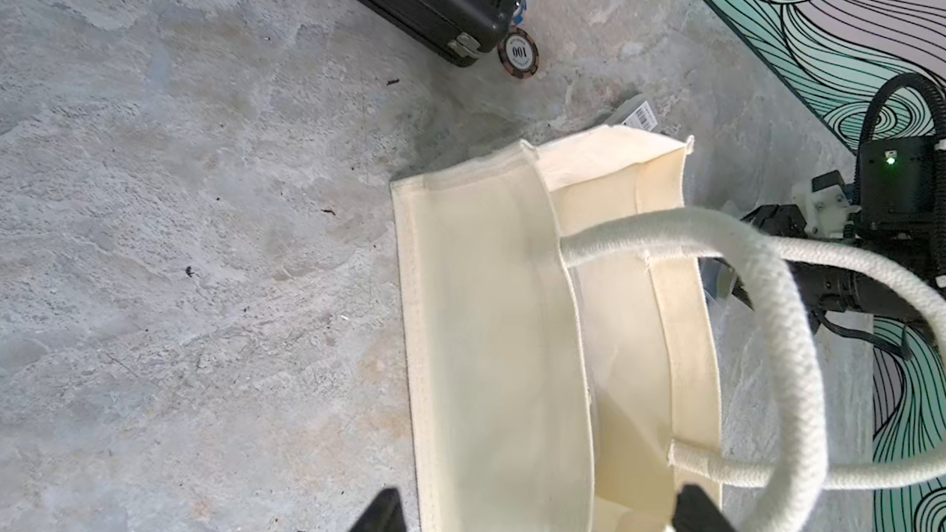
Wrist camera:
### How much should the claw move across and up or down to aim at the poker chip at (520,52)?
Left 0.6in, then up 0.4in

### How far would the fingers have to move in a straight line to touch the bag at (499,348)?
6.9in

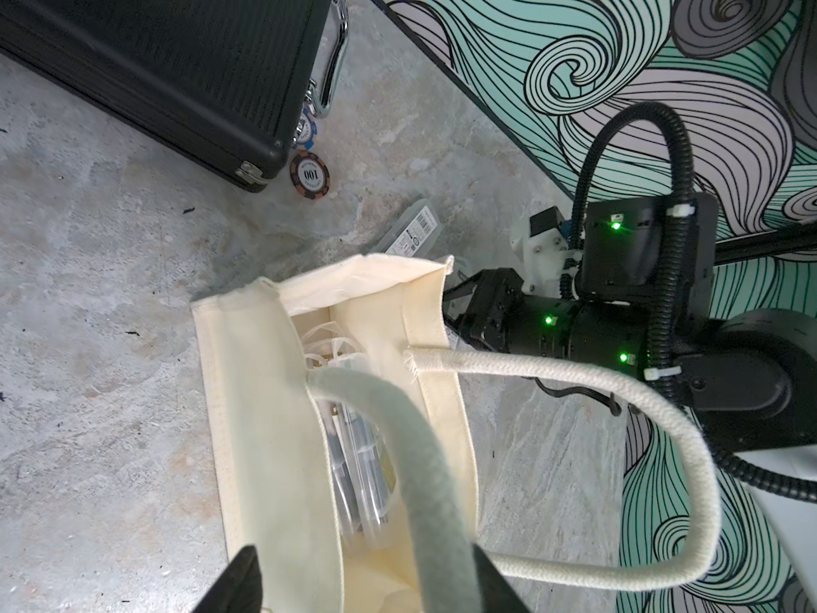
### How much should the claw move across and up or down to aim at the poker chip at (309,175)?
Left 1.9in, then up 2.3in

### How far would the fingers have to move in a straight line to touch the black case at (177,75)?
11.0in

